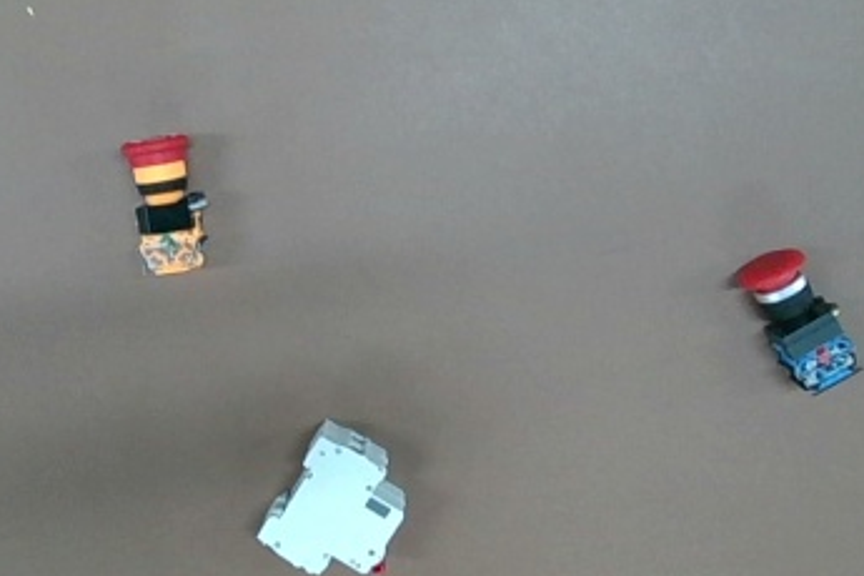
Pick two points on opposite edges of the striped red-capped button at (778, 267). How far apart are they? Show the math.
Actual size ~ 3.7 cm
Endpoints: (744, 288), (802, 253)
Apparent size = sqrt((802 - 744)**2 + (288 - 253)**2) = 68 px
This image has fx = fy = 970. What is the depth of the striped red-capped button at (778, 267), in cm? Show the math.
Depth = focal length * actual size / apparent size = 970 * 3.7 / 68 = 52.8 cm
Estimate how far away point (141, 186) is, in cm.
54.2
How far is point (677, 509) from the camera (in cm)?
58.5
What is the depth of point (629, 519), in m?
0.587
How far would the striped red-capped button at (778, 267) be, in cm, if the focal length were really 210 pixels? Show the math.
Depth = focal length * actual size / apparent size = 210 * 3.7 / 68 = 11.4 cm
